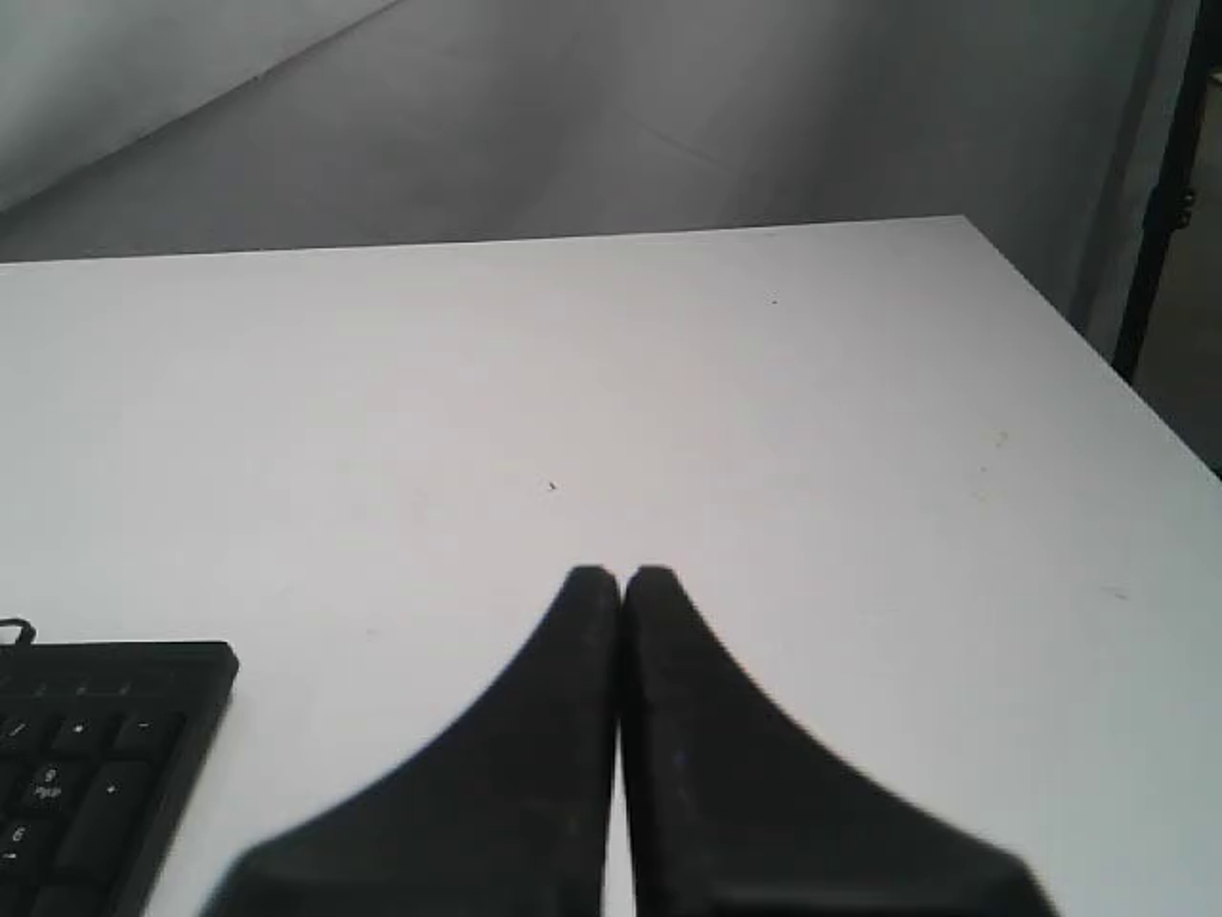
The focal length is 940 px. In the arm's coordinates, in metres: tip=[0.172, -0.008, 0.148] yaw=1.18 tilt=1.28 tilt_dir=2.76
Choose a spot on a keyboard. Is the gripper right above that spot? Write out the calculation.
Keyboard: at (107, 725)
Where the gripper would land: below the picture
Error right in the picture ≈ -0.159 m
Error up in the picture ≈ 0.101 m
Picture right, in the arm's axes = (cos(yaw), sin(yaw)) = (cos(1.18), sin(1.18)) = (0.381, 0.925)
Picture up, in the arm's axes = (-sin(yaw), cos(yaw)) = (-0.925, 0.381)
Move = error right × picture right + error up × picture up = -0.159 × (0.381, 0.925) + 0.101 × (-0.925, 0.381) = (-0.154, -0.109) m
Target = tip + move = (0.172, -0.008) + (-0.154, -0.109) = (0.018, -0.117) m
Length of the move = √((-0.154)² + (-0.109)²) = 0.189 m
Lined up (within 0.02 m)? 0.189 ≥ 0.02, so no
